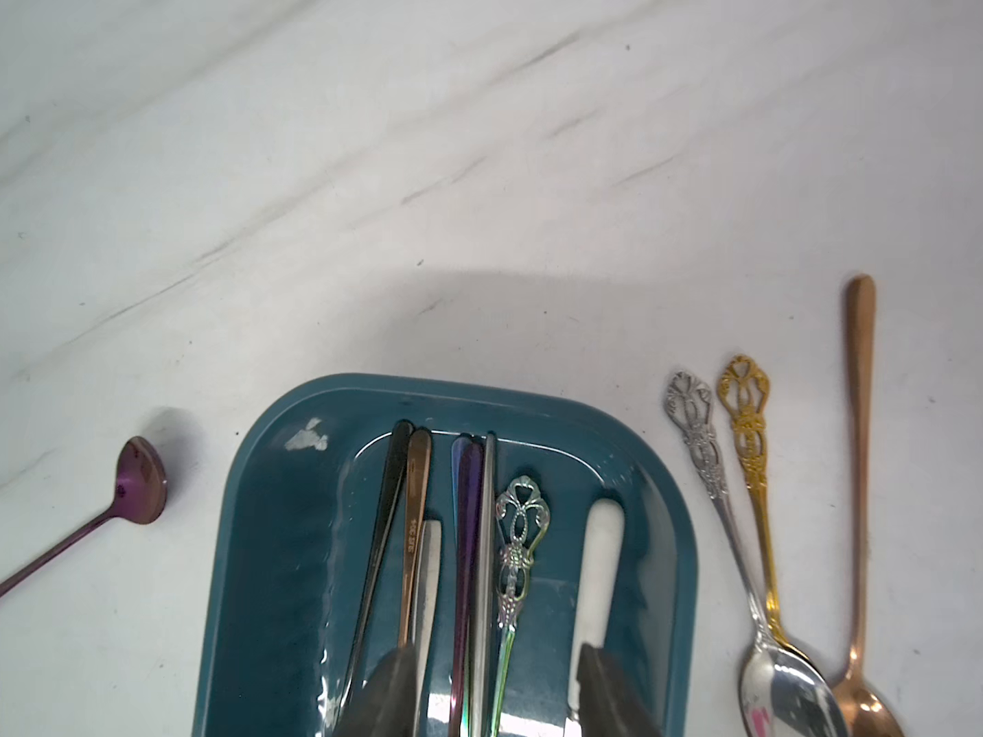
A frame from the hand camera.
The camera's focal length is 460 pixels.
1. With a gradient filter shading the lower part of the frame, which of the copper spoon @ (x=140, y=473) or the silver spoon @ (x=790, y=710) receives heavier shading?
A. the copper spoon
B. the silver spoon
B. the silver spoon
2. Sweeping the copper spoon @ (x=140, y=473) away from the silver spoon @ (x=790, y=710) means moving it which way in the image, right or left?
A. right
B. left
B. left
3. If the image is covered over from the top downward, is the copper spoon @ (x=140, y=473) hidden before the silver spoon @ (x=790, y=710)?
A. no
B. yes
B. yes
4. Sweeping sideways from the photo's centre, which direction gets you to the edge without ever passing the silver spoon @ (x=790, y=710), left or right?
A. left
B. right
A. left
